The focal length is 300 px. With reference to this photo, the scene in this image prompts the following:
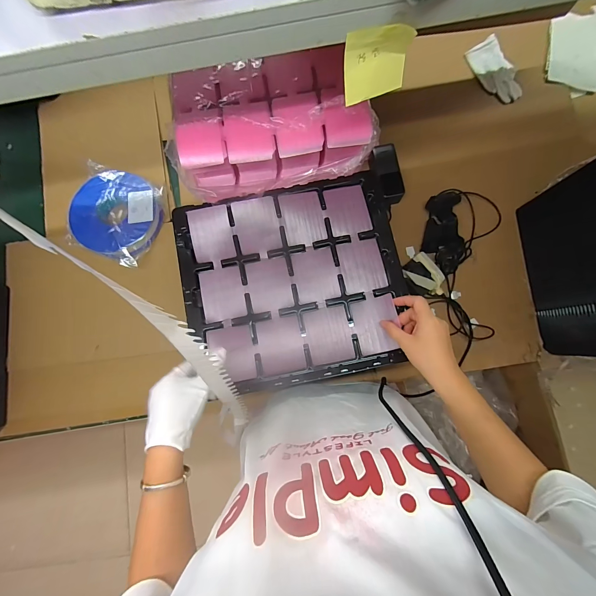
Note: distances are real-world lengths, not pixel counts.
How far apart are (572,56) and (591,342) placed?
698 millimetres

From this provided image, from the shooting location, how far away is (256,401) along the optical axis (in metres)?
0.609

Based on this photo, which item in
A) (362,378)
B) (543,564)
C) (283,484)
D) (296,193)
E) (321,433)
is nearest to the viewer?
(543,564)

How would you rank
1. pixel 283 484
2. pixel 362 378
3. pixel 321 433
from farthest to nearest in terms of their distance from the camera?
pixel 362 378, pixel 321 433, pixel 283 484

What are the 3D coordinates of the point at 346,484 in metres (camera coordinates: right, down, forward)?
(0.040, 0.156, 0.249)

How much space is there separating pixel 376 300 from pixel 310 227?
169mm

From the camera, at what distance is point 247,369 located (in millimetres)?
484

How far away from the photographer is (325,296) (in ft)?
1.666

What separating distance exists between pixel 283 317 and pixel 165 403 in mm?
217

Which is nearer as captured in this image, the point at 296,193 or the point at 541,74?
the point at 296,193

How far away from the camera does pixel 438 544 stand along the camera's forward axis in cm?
19.9

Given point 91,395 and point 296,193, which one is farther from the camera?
point 91,395

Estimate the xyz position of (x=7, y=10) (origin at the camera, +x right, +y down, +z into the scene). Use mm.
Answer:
(-272, -269, 278)

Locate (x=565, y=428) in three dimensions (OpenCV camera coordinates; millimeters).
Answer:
(1159, 563, 1288)

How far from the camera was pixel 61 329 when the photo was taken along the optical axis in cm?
67.8

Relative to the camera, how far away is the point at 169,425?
373 mm

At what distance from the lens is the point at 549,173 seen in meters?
0.698

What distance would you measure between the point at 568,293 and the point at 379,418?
1.656ft

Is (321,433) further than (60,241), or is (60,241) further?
(60,241)

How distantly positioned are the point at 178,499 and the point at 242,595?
8.71 inches

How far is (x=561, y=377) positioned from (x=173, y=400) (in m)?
1.578

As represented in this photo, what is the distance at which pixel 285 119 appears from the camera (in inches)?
18.76

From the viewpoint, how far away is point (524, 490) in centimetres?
34.5
